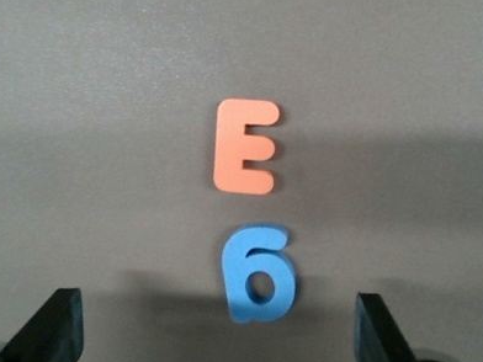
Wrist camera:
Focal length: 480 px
To reach the blue curled letter at 251,250 in this image, which way should the orange letter at 238,148 go vertically? down
Is the blue curled letter at 251,250 narrow enough for gripper fingers that max out at 10 millimetres? no
